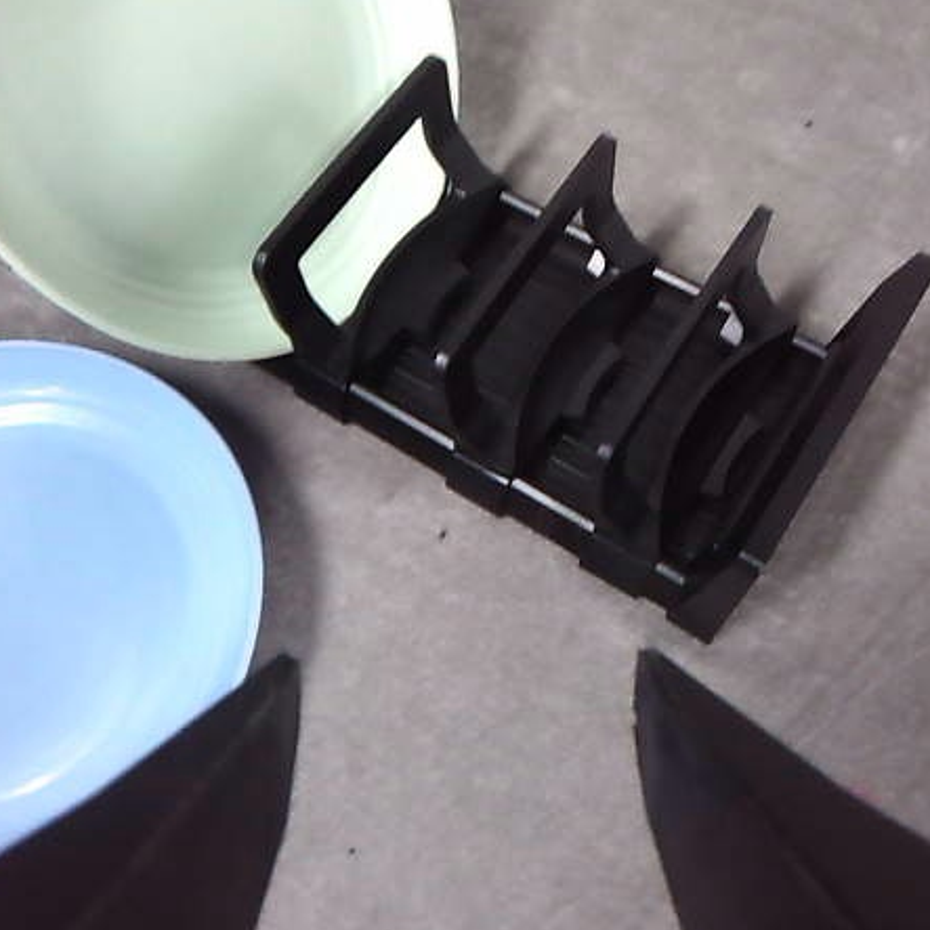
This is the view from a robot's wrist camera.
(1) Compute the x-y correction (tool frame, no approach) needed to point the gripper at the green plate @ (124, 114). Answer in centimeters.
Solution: 11 cm to the left, 6 cm up.
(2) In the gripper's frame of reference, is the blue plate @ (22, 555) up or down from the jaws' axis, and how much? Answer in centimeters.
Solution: 8 cm down.
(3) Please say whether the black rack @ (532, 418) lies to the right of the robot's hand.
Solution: Yes.
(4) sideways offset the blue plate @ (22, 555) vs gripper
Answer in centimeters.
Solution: 16 cm to the left.
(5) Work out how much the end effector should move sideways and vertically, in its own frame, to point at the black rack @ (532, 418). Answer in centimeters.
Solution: 2 cm to the right, 3 cm down.
